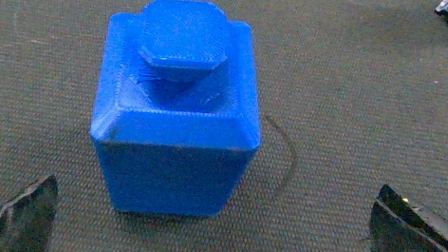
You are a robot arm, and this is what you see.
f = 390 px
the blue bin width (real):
45 millimetres.
